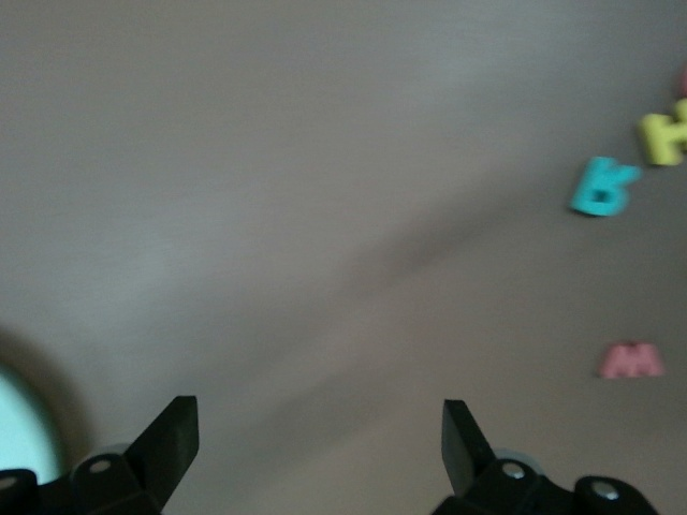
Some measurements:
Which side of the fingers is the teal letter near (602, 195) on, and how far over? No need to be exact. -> Right 17 cm
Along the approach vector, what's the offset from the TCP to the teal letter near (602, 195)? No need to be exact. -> Roughly 11 cm
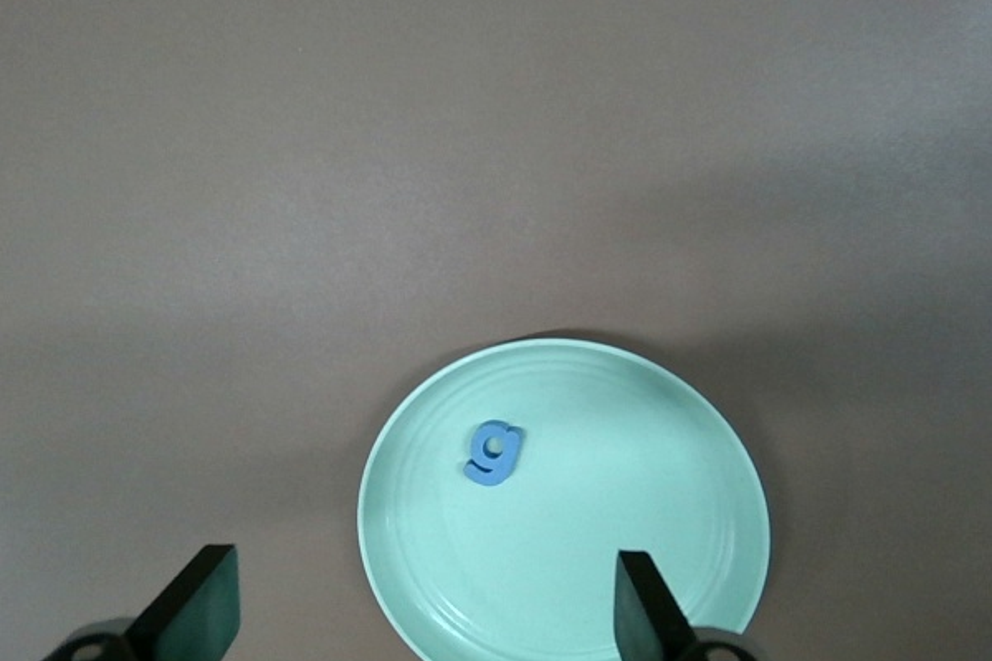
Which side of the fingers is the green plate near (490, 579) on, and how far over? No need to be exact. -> Right 2 cm
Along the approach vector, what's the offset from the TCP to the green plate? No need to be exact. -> Roughly 18 cm
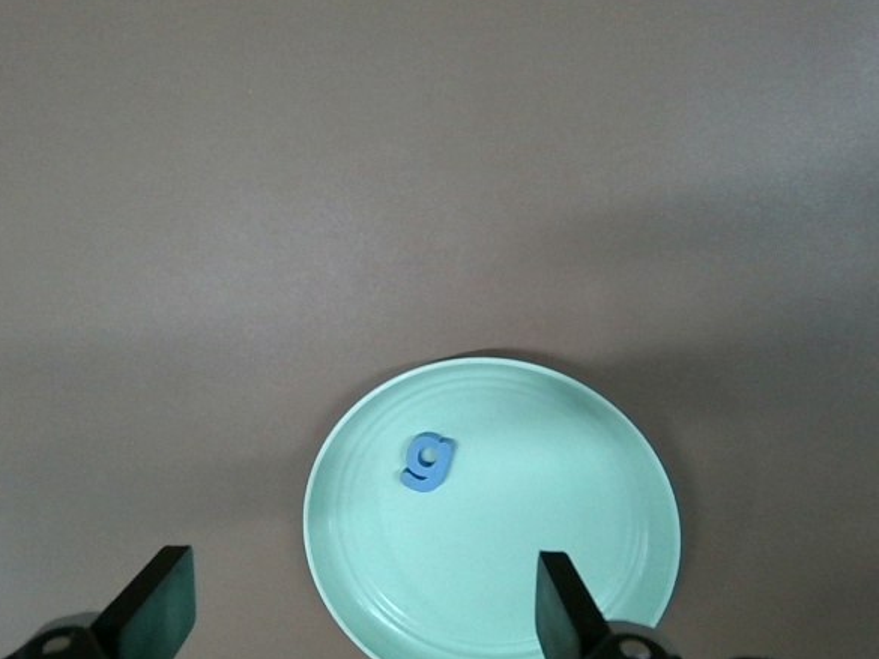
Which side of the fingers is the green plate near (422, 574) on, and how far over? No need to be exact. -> Right 2 cm
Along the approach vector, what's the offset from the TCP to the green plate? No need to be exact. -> Roughly 17 cm
